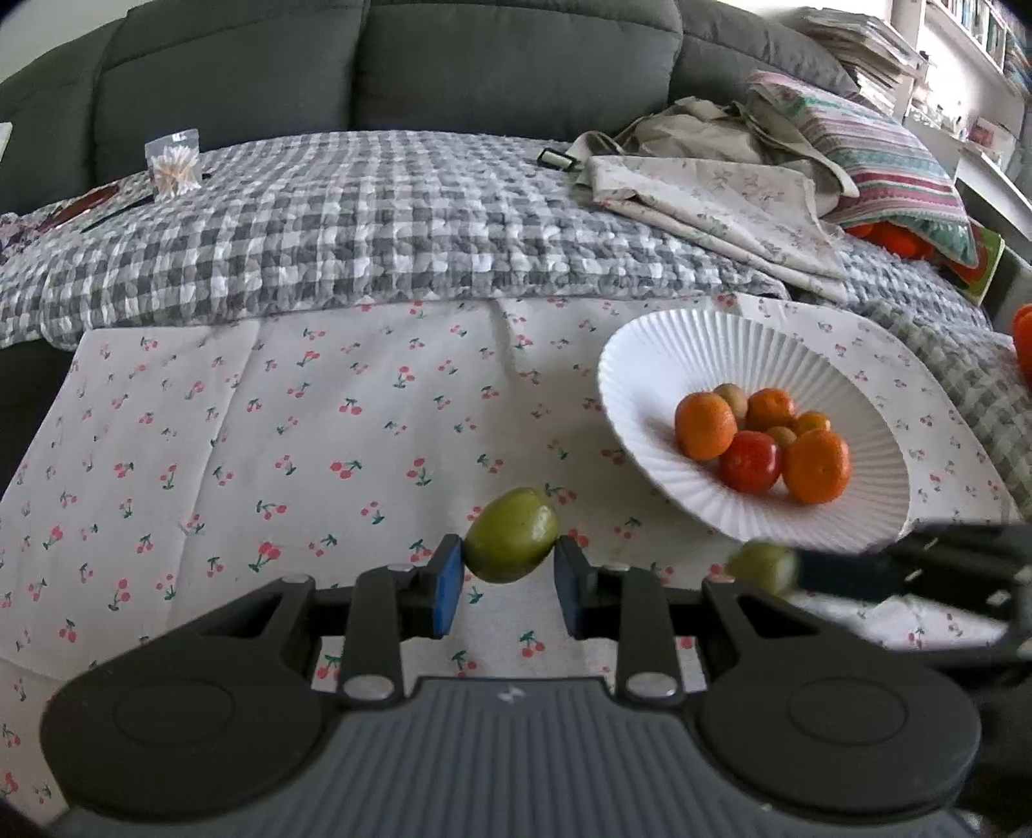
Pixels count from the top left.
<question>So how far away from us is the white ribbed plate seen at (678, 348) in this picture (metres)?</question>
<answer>roughly 0.307 m</answer>
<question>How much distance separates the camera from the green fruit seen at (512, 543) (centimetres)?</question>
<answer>roughly 13.9 cm</answer>
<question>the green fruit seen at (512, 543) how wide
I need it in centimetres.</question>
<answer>roughly 3.2 cm</answer>
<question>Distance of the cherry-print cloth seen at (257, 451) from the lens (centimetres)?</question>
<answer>roughly 25.2 cm</answer>
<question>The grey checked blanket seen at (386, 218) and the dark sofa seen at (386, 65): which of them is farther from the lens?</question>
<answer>the dark sofa</answer>
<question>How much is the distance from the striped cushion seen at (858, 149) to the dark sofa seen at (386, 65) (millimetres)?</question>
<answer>roughly 777 mm</answer>
